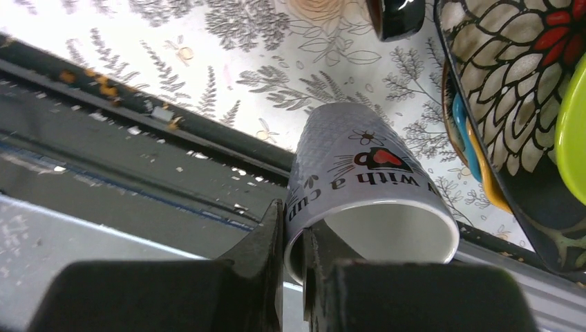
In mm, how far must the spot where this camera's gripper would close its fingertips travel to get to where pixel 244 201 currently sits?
117

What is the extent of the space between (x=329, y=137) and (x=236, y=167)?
0.118 meters

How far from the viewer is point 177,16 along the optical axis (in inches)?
6.87

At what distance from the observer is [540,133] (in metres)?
0.145

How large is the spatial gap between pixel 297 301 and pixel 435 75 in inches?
10.69

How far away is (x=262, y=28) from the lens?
17.7 centimetres

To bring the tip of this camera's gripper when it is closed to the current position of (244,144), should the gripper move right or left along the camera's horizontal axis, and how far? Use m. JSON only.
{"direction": "left", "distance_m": 0.038}

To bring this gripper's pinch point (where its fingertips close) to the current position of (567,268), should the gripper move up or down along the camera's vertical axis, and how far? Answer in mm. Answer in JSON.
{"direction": "down", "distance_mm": 40}

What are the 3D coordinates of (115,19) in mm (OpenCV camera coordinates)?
(-108, -90, 177)

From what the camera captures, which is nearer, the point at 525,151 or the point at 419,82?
the point at 525,151

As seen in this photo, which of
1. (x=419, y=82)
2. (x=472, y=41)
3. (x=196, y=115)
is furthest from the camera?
(x=196, y=115)

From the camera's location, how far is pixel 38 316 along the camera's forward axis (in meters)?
0.031

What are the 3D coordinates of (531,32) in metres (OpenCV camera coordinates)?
(0.096, -0.056, 0.120)

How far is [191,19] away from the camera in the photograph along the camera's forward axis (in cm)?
17.5

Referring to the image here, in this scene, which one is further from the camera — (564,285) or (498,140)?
(564,285)

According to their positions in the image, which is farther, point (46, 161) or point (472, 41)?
point (46, 161)

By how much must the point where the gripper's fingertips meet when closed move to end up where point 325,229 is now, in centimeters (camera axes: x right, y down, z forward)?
(1.1, 0.2, -4.7)

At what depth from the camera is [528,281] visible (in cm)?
31.1

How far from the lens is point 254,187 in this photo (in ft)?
0.816

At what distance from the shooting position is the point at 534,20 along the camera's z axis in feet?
0.386

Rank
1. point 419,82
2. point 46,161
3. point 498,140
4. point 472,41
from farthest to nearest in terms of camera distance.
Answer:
point 46,161 → point 419,82 → point 498,140 → point 472,41

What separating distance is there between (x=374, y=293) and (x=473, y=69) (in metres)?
0.121

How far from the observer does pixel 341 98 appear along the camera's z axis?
0.657 ft

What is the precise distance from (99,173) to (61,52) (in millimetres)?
98

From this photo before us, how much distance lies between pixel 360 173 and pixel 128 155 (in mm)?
199

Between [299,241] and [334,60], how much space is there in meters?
0.123

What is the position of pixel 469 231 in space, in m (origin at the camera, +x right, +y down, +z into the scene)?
(0.161, 0.057, 0.275)
